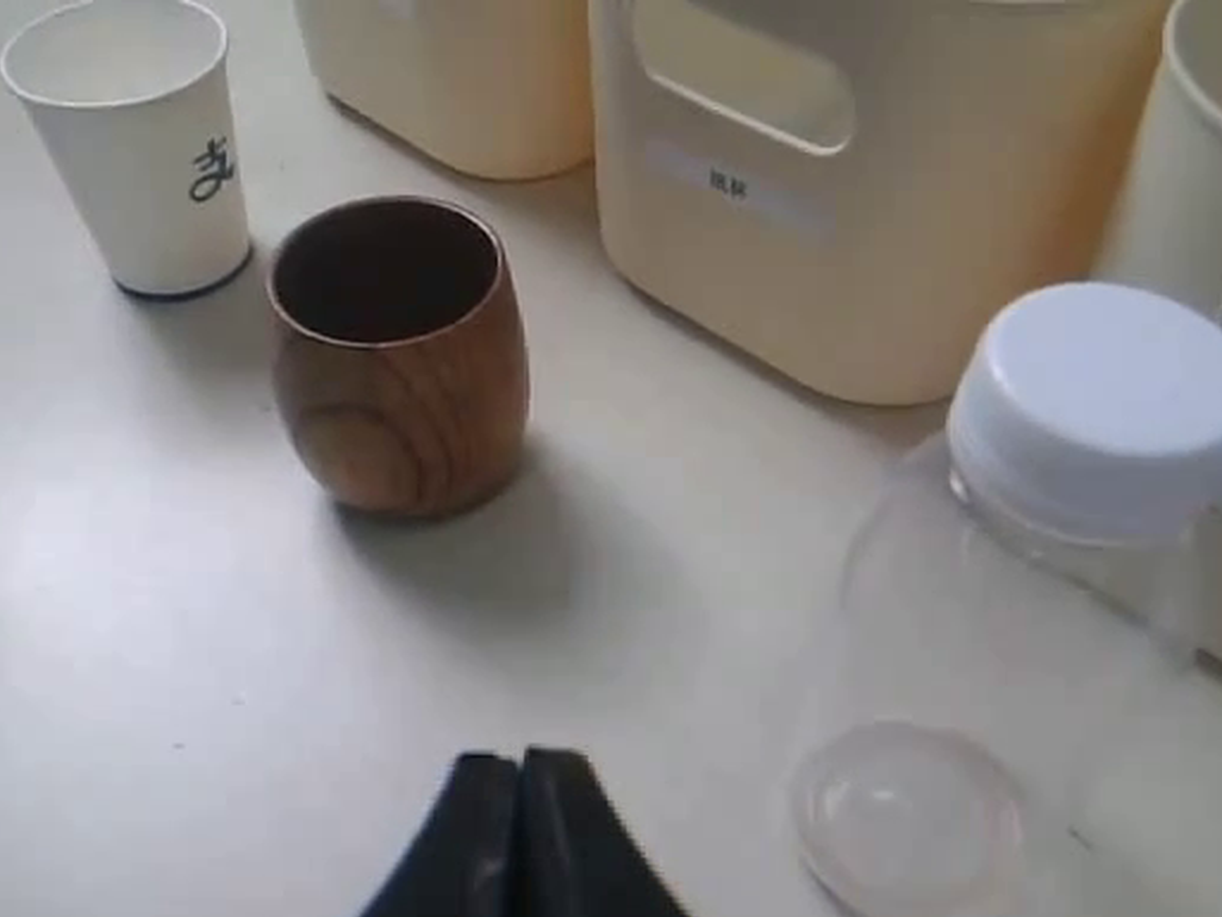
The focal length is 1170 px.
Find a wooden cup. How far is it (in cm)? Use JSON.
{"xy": [401, 344], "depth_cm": 29.7}
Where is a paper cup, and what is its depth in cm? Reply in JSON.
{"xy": [110, 113], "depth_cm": 36.8}
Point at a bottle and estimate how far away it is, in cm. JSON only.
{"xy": [1020, 572], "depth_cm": 18.9}
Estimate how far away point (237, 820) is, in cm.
29.9
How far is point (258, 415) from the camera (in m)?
0.395
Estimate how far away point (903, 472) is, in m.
0.212
